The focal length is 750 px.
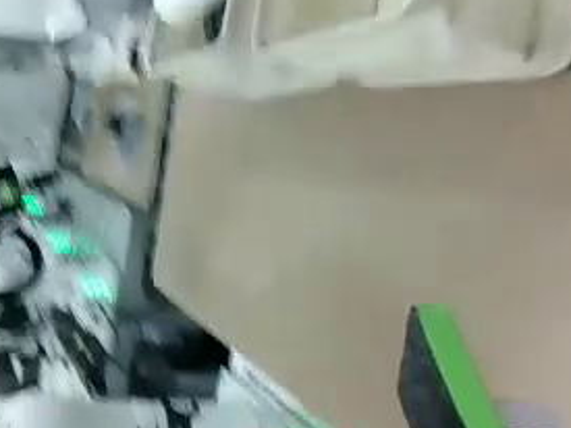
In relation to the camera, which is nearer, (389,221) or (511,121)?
(511,121)

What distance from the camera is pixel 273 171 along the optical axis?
877 millimetres

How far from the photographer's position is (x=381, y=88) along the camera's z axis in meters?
0.677

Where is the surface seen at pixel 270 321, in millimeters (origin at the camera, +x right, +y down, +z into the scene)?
(-15, 119, 837)

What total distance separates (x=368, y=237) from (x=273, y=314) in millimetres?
200

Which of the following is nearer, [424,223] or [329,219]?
[424,223]

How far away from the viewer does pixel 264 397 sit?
114.5cm

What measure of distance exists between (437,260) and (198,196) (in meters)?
0.574

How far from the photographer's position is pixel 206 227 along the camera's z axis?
1.047m

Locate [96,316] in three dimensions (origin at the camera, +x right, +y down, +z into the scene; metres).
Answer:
(-0.549, 0.309, 2.163)

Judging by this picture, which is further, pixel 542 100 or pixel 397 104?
pixel 397 104

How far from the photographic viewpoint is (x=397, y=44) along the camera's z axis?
47.8 centimetres

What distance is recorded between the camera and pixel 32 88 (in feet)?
11.242

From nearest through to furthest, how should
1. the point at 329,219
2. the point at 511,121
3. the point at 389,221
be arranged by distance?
the point at 511,121, the point at 389,221, the point at 329,219

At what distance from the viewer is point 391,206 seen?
2.131 feet

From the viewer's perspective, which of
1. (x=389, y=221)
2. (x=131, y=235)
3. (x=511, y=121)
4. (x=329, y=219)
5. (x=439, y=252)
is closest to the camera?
(x=511, y=121)

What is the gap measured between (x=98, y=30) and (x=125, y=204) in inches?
22.51

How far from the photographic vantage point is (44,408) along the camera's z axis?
3.248 feet

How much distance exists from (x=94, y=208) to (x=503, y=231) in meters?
2.273

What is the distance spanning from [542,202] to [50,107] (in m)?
3.301

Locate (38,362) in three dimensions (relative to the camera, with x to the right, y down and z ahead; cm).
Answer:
(-95.5, 59.8, 282.4)

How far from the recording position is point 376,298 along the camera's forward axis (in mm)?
655

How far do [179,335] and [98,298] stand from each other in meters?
0.281
